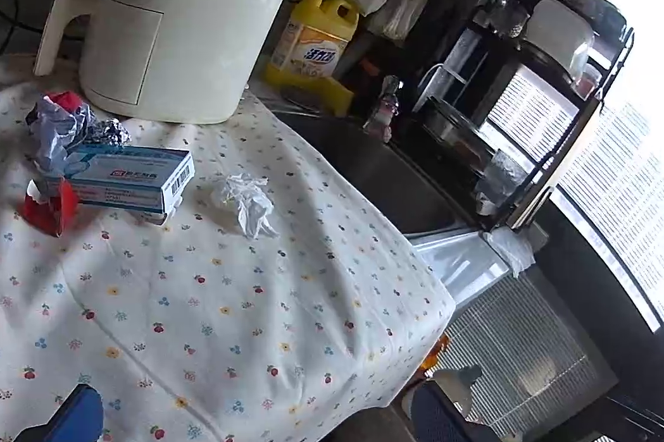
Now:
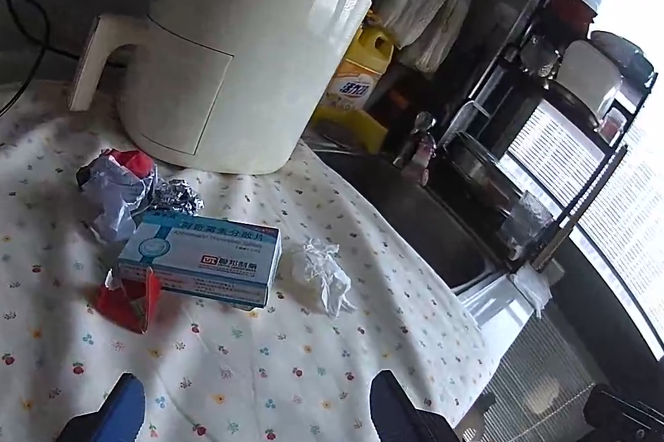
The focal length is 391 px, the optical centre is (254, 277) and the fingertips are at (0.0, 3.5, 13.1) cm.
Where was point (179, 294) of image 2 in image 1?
[95, 207]
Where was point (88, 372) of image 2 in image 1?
[2, 259]
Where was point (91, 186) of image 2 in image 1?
[35, 127]
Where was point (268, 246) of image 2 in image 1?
[173, 162]
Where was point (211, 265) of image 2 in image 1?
[118, 176]
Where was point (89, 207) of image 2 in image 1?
[34, 145]
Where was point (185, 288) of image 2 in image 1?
[98, 199]
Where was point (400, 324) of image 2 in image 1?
[326, 250]
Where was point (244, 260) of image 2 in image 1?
[147, 172]
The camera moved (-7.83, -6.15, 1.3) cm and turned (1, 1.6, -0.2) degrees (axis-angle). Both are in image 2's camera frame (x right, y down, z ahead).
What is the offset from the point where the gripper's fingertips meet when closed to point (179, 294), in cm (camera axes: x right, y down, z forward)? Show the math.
Same point in image 1: (95, 207)
Lens distortion: too large to triangulate
Depth by eye ≈ 26.8 cm
Right of the camera = (x - centre x) * depth / focal length = (179 - 254) * 26.8 / 391 = -5.1 cm
Down from the camera = (y - centre y) * depth / focal length = (294 - 277) * 26.8 / 391 = 1.2 cm
Offset = (right, down, depth) - fingertips = (-5.1, 1.2, 26.8) - (0.0, 3.5, 13.1) = (-5.1, -2.3, 13.7) cm
Would the fingertips close on that exact spot? no
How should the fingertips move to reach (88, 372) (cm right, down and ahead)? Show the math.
Same point in image 1: (2, 259)
Lens distortion: too large to triangulate
Depth by eye ≈ 19.9 cm
Right of the camera ≈ -9.3 cm
Down from the camera ≈ 5.3 cm
Offset = (right, down, depth) - fingertips = (-9.3, 5.3, 19.9) - (0.0, 3.5, 13.1) = (-9.3, 1.8, 6.8) cm
Would the fingertips close on that exact spot? no
